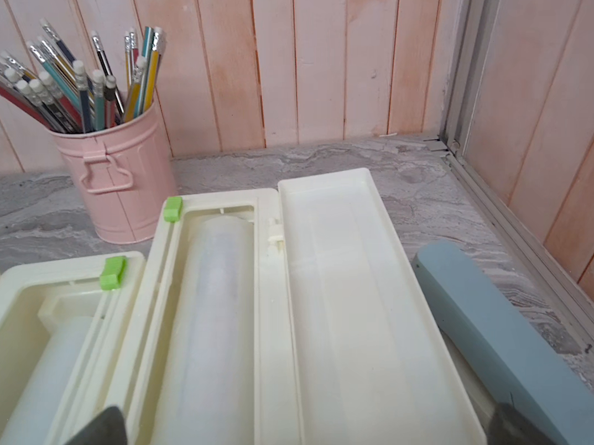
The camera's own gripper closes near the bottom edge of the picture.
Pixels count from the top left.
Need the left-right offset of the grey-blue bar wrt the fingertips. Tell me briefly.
Close to 12.1 cm right.
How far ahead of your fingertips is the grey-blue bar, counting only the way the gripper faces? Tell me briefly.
10.1 cm along the approach axis.
